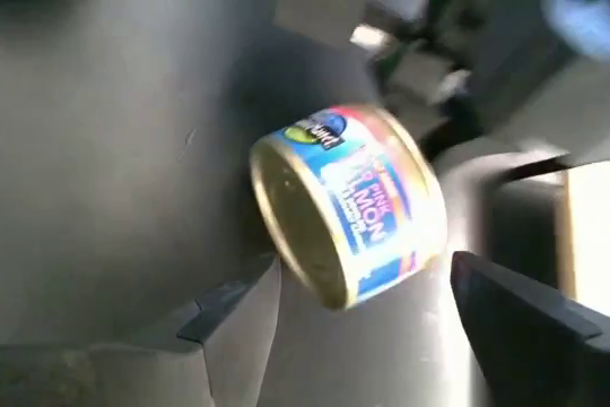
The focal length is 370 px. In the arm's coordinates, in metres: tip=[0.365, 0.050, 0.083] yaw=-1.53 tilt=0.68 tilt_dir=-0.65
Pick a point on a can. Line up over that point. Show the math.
Can: pixel (347, 204)
Going straight down, the gripper lands at: (349, 267)
Error right in the image ≈ -0.003 m
Error up in the image ≈ 0.020 m
Image right, in the arm's axes = (cos(yaw), sin(yaw)) = (cos(-1.53), sin(-1.53)) = (0.041, -0.999)
Image up, in the arm's axes = (-sin(yaw), cos(yaw)) = (0.999, 0.041)
Move = error right · image right + error up · image up = -0.003 · (0.041, -0.999) + 0.020 · (0.999, 0.041) = (0.020, 0.004) m
New position = tip + move = (0.365, 0.050) + (0.020, 0.004) = (0.385, 0.054) m
Length of the move = √(0.020² + 0.004²) = 0.02040 m
Lined up before moving (within 0.02 m)? 0.02040 ≥ 0.02, so no
